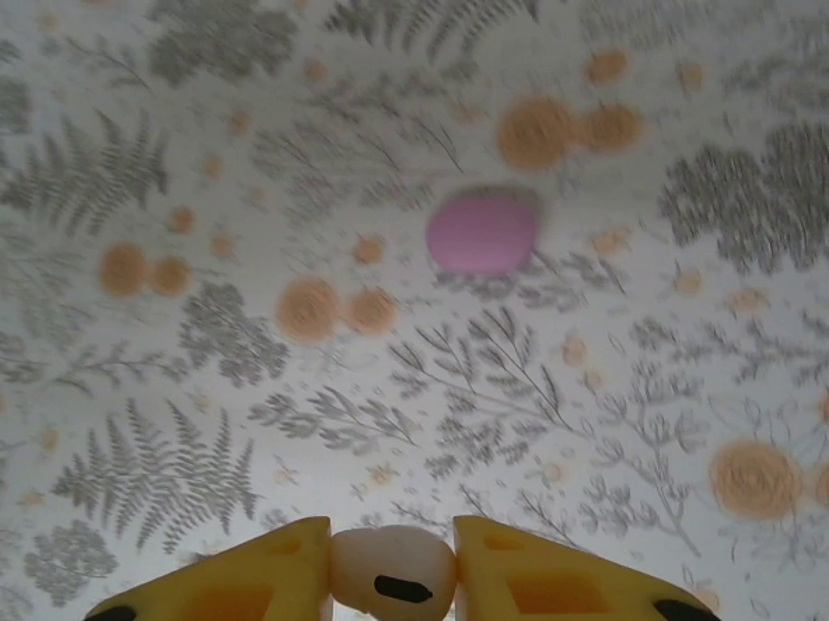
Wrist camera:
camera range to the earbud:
8 cm
